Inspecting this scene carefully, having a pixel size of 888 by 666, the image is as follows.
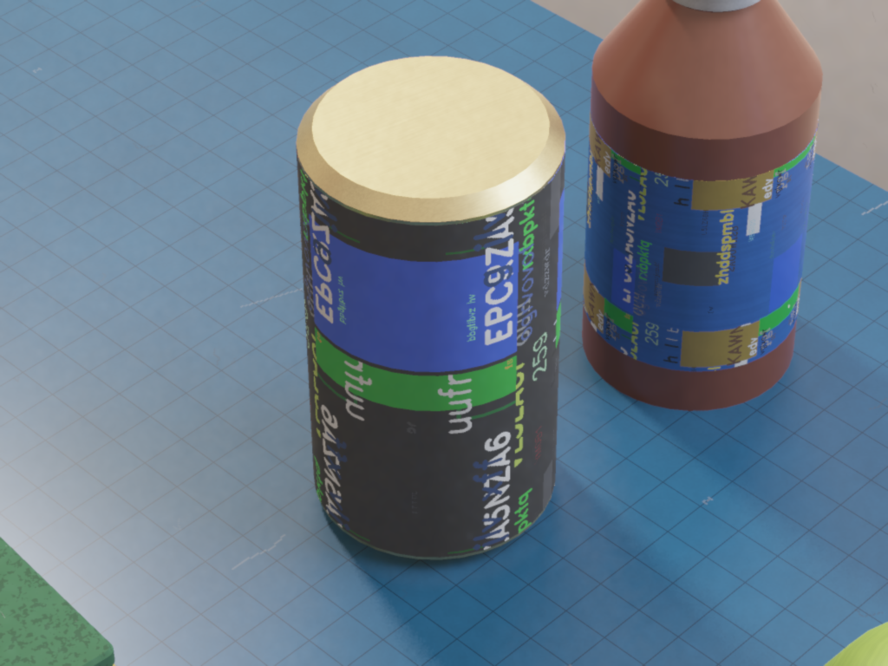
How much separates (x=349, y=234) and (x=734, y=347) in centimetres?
14.6

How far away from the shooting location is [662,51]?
2.248ft

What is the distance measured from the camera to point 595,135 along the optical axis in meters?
0.711

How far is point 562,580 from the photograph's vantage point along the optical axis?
697 mm

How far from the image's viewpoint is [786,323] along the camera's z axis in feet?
2.435

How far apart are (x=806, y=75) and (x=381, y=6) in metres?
0.240

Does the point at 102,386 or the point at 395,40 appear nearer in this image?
the point at 102,386

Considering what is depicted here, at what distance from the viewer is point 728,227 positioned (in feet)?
2.308

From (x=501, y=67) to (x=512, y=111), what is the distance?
227mm

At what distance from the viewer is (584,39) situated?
0.885 metres

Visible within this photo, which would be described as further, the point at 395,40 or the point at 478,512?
the point at 395,40

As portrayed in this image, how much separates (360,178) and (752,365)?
16.1cm

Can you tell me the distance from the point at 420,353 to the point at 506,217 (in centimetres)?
4.4

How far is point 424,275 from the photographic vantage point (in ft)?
2.079

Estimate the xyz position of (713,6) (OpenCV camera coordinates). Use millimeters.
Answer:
(69, -83, 676)

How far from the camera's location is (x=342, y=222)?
632mm

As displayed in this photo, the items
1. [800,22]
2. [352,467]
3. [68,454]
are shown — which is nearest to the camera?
[352,467]

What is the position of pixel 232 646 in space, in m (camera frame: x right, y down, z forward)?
(-0.054, 0.081, 0.680)

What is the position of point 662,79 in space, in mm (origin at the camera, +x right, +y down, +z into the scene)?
(57, -66, 685)

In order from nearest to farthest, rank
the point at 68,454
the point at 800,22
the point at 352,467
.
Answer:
the point at 352,467 → the point at 68,454 → the point at 800,22

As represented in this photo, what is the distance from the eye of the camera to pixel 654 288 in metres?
0.721

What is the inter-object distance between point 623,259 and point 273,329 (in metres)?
0.114

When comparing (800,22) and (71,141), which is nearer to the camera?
(71,141)
